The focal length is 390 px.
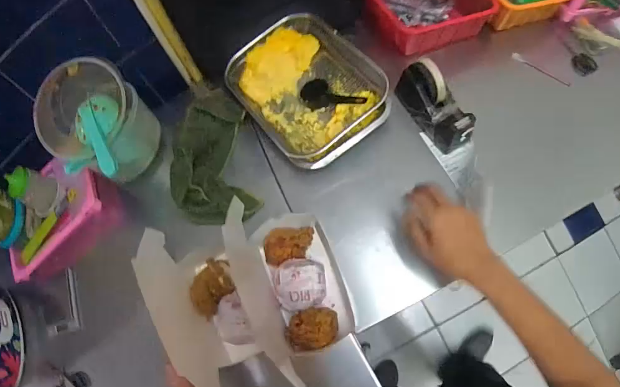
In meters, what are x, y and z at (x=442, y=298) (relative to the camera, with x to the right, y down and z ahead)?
(0.498, 0.399, 1.355)

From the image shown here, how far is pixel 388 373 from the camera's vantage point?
125.3 centimetres

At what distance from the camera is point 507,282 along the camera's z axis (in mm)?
396

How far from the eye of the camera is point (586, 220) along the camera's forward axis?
1308 mm

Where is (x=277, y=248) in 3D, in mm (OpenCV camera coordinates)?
(-50, 82, 578)

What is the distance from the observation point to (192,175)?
0.66m

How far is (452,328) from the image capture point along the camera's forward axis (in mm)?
1259

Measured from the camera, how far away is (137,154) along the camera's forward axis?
71.8 cm

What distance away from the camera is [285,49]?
71.3cm

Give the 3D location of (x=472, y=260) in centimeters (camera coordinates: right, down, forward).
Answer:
(19.2, 7.8, 42.3)

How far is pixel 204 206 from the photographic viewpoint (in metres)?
0.64

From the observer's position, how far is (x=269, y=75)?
2.324ft
